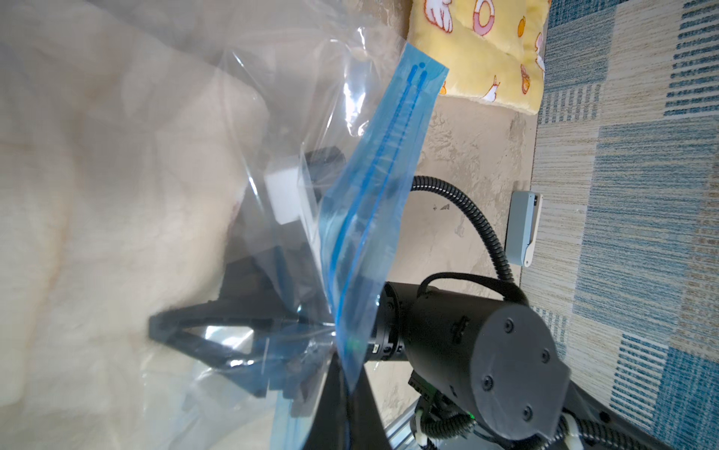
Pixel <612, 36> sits 52 centimetres from the camera.
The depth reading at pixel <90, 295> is 15 centimetres.
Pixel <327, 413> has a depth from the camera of 7 centimetres.
